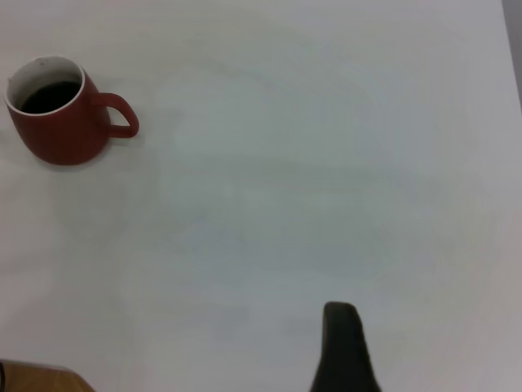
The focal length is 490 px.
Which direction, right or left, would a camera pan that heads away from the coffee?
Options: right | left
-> right
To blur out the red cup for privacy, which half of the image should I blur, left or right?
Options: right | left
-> left
